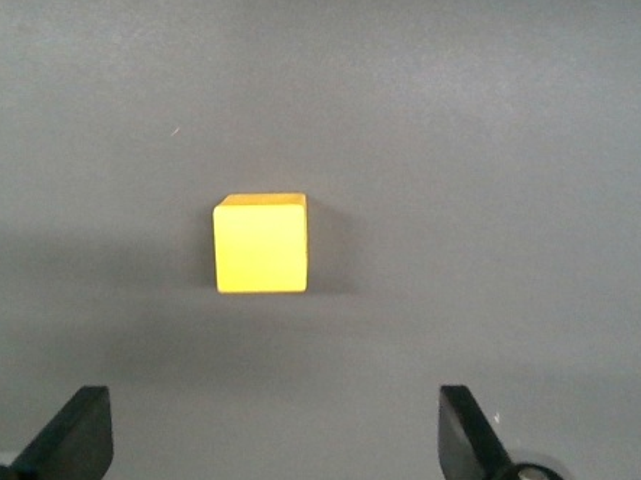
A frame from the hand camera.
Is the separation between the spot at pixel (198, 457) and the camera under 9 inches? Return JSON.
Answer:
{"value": false}
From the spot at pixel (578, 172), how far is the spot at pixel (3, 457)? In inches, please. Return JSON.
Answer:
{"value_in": 16.2}
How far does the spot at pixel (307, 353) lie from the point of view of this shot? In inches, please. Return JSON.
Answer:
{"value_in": 14.4}
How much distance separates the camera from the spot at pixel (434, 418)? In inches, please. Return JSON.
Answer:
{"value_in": 14.8}
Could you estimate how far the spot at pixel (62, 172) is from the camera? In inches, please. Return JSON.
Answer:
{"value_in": 13.4}
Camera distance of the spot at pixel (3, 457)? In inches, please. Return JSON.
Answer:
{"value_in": 14.4}
